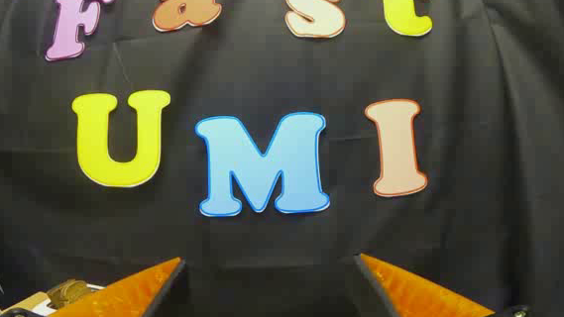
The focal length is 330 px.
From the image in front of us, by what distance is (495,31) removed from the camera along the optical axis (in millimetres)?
768

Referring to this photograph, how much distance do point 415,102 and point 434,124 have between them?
9.2 centimetres

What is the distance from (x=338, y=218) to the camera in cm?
86.0

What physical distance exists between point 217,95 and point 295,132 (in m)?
0.255

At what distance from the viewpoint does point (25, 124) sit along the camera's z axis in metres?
0.800

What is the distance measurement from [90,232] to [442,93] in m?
1.169

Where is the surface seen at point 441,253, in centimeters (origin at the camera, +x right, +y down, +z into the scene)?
(46.6, 32.5, 82.3)

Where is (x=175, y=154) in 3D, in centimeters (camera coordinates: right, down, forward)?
(-30.0, -1.0, 87.4)

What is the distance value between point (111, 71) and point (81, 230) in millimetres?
580

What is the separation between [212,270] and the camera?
2.780 feet

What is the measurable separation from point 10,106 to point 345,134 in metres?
1.098

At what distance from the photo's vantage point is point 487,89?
0.794m

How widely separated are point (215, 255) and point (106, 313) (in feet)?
2.651

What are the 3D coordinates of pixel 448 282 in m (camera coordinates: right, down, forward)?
(0.491, 0.429, 0.792)

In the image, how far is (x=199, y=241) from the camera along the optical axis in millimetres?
856

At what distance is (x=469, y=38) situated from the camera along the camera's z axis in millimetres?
832

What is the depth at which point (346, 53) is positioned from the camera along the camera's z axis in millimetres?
898

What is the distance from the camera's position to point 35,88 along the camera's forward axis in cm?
81.1
